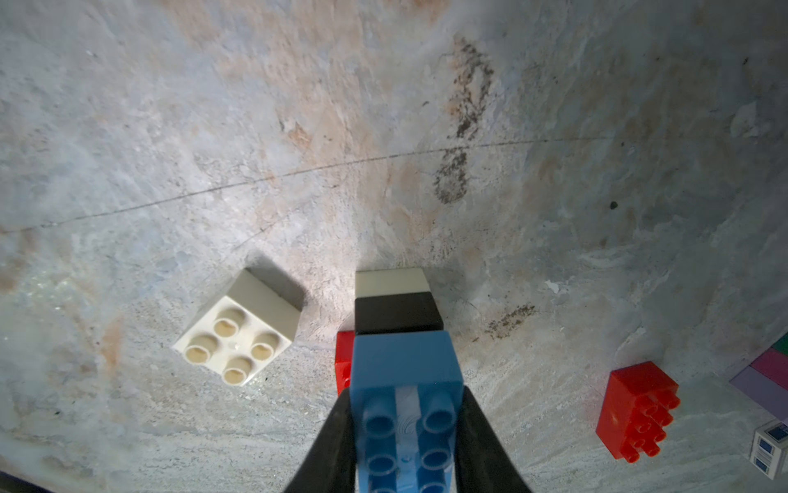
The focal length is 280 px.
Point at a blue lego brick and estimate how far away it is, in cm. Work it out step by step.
Pixel: (406, 378)
Opposite edges: (351, 412), (458, 412)
Span in the image = 458 − 351 = 107 px
Real span ≈ 3.1 cm
Depth = focal length × real span / span in the image = 280 × 3.1 / 107 = 8.1 cm
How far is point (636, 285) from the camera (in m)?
0.163
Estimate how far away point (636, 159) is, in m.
0.132
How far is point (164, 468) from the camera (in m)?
0.156
